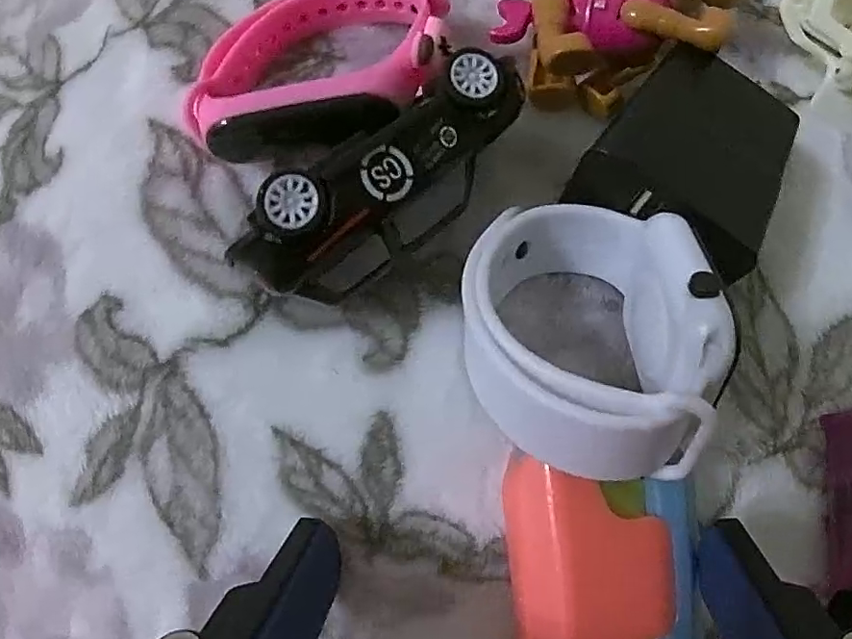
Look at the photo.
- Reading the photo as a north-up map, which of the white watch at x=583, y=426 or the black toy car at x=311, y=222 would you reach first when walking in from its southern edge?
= the white watch
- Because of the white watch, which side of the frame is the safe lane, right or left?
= left
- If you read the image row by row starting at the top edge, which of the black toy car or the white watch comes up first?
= the black toy car
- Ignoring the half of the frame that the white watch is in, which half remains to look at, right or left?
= left
